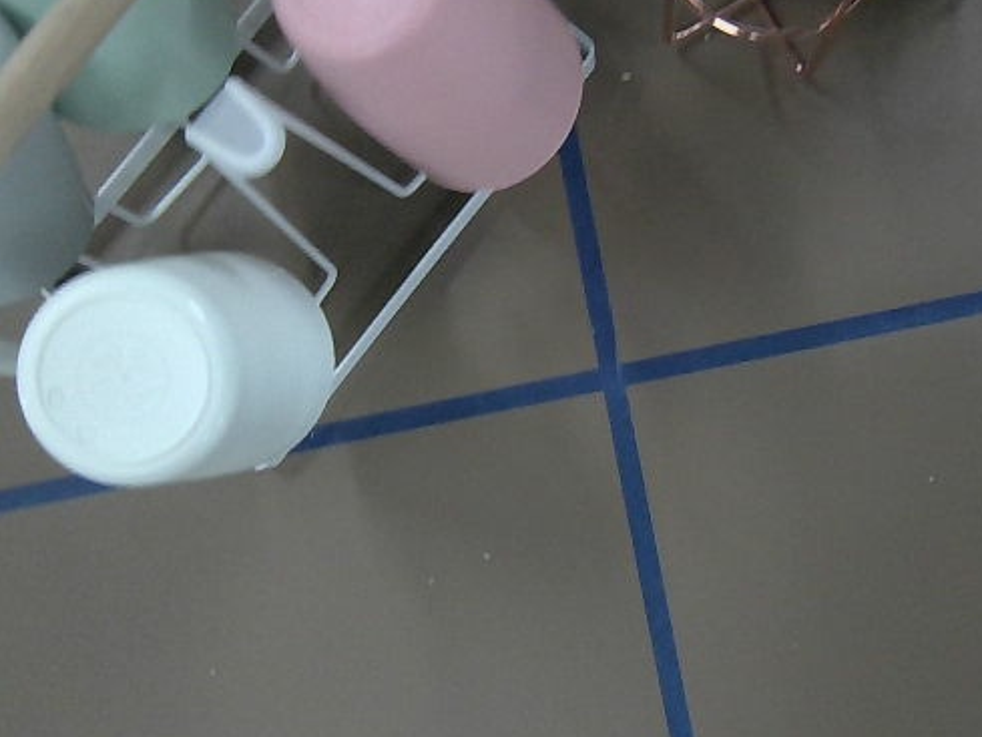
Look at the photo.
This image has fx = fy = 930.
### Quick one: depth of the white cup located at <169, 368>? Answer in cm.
25.6

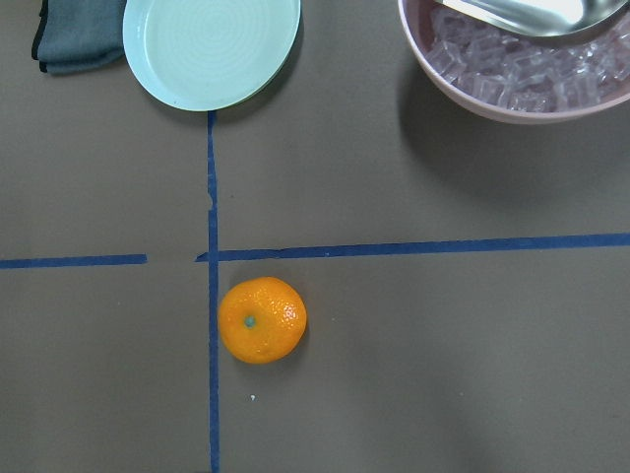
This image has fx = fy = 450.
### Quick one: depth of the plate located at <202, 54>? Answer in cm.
45.8

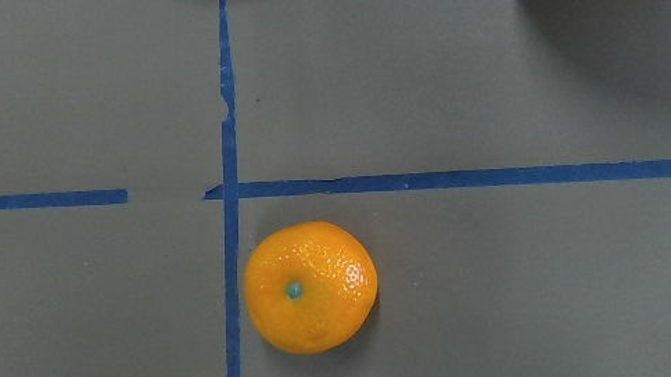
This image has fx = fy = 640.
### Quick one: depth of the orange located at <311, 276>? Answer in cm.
34.3

